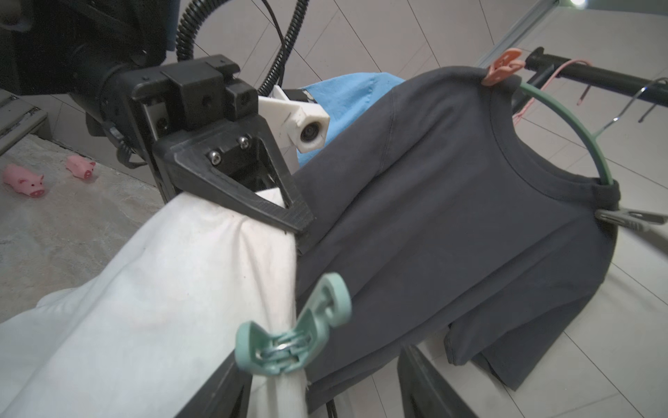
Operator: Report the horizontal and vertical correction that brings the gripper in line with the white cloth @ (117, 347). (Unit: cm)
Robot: 8.2cm left / 0.6cm up
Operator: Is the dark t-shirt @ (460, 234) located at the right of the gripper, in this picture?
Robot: Yes
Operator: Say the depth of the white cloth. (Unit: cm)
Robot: 9.2cm
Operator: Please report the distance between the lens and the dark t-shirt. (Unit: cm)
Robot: 33.2cm
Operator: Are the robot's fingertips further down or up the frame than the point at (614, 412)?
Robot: Up
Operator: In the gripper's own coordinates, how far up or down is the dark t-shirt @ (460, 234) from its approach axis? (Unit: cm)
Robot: 7.5cm down
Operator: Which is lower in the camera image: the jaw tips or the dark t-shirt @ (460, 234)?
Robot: The jaw tips
